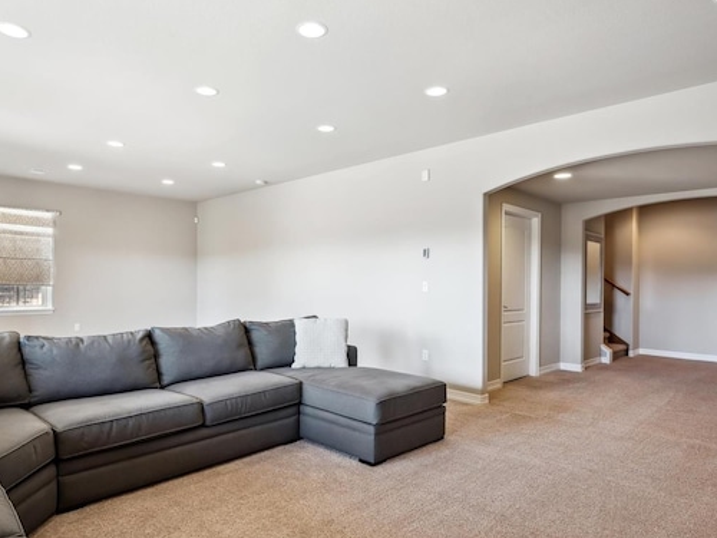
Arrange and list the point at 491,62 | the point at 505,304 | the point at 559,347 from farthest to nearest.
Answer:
1. the point at 559,347
2. the point at 505,304
3. the point at 491,62

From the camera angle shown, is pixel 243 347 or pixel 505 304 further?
pixel 505 304

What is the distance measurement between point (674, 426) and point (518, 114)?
2997 mm

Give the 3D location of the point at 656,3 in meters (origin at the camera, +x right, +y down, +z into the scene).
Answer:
(1.51, -1.35, 2.53)

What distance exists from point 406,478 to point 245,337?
1.79 meters

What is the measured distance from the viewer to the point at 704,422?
4371mm

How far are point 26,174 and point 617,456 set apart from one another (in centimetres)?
749

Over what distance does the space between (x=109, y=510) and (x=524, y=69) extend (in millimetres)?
3691

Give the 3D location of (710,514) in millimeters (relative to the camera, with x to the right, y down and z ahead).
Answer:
(1882, 1318, 2649)

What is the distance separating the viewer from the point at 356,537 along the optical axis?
7.46ft

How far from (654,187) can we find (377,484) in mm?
5434

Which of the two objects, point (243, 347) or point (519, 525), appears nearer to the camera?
point (519, 525)

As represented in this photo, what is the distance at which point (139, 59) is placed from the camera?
301 centimetres

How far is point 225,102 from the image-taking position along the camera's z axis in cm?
379

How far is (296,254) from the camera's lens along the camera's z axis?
21.8 ft

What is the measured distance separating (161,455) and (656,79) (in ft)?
13.5

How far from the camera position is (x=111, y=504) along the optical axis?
8.28 ft

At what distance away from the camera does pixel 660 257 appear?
27.4 ft

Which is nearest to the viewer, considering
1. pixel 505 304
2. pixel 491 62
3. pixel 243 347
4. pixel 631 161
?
pixel 491 62

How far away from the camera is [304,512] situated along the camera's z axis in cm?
250

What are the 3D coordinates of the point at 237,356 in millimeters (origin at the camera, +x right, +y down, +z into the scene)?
(-993, 715, 3799)

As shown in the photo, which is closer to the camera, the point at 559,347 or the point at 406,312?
the point at 406,312

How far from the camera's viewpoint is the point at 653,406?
4895mm
